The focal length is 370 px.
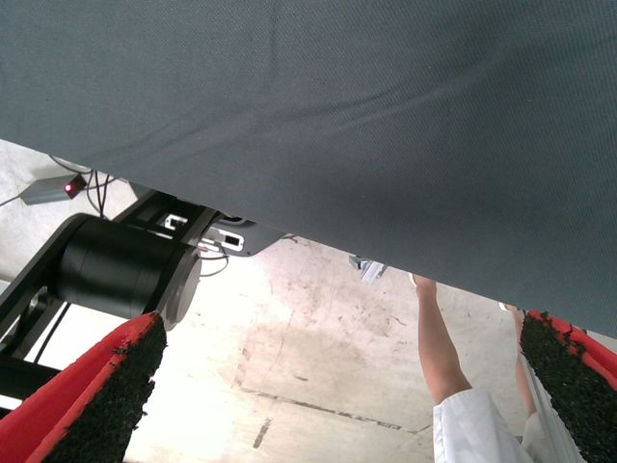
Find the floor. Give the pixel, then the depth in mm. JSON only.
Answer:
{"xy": [319, 367], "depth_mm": 1895}

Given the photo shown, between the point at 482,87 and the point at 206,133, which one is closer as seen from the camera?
the point at 482,87

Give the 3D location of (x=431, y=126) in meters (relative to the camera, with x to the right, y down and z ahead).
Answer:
(0.052, -0.048, 0.160)

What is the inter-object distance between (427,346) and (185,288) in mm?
753

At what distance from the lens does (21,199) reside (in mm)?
1333

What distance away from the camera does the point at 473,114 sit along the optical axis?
153mm

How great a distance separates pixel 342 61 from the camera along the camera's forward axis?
147 millimetres

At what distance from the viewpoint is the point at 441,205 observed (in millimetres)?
185

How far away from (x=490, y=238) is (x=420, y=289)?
105.9 cm

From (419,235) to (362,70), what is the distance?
92mm

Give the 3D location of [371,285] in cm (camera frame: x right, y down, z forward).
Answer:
(23.6, 18.5, 145.5)

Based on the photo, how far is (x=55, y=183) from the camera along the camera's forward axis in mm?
1244

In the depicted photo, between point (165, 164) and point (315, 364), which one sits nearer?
point (165, 164)

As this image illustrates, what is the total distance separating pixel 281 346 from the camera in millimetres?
1820

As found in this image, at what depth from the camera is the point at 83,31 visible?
15.2 cm

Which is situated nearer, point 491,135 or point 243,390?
point 491,135

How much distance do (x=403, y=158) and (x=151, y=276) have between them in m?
0.388

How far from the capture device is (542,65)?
13.8 cm
